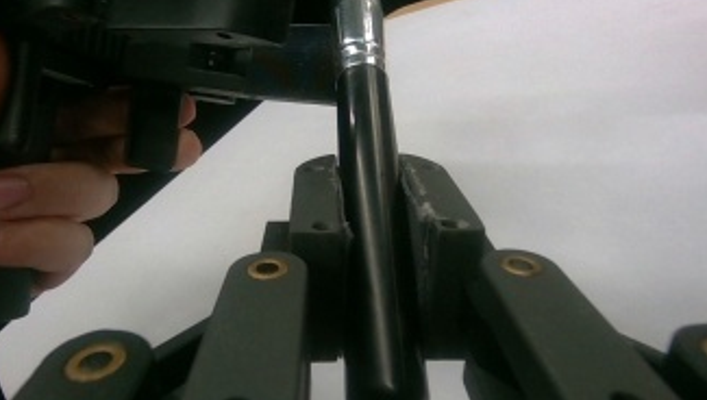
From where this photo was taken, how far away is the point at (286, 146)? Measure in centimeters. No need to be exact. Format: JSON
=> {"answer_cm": 39}
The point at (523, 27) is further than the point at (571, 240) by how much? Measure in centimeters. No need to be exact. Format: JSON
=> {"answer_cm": 18}
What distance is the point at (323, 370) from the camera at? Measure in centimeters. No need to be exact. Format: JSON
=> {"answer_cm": 19}
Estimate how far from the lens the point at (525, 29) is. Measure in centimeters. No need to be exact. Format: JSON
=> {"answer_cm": 35}
